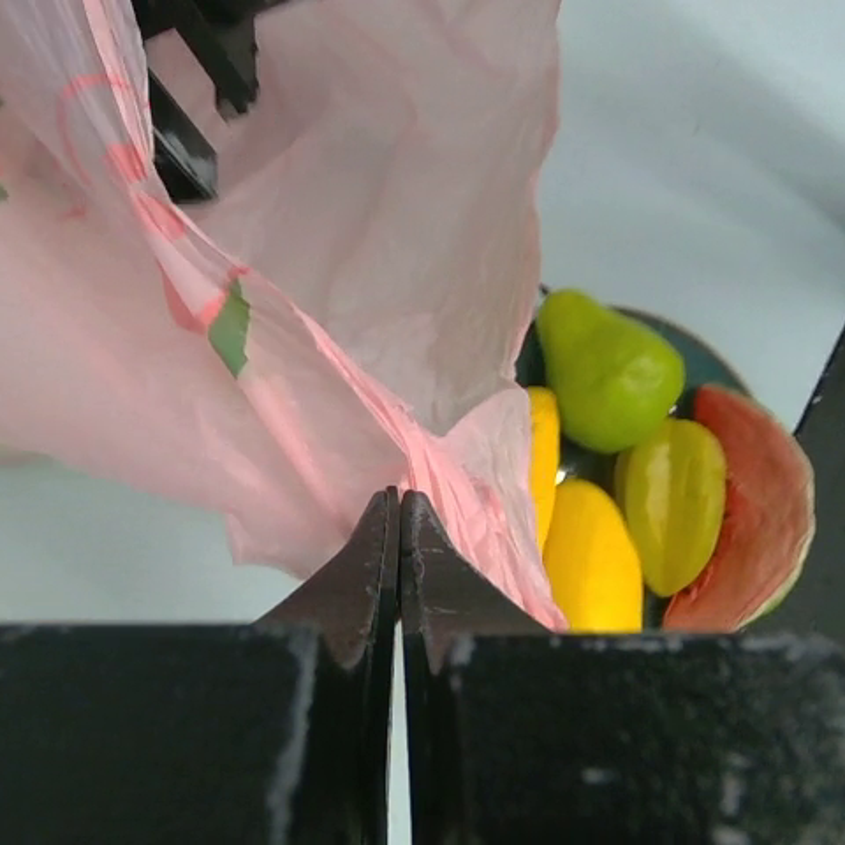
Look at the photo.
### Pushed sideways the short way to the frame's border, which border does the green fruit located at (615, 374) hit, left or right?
right

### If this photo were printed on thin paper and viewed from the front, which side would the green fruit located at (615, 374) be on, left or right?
right

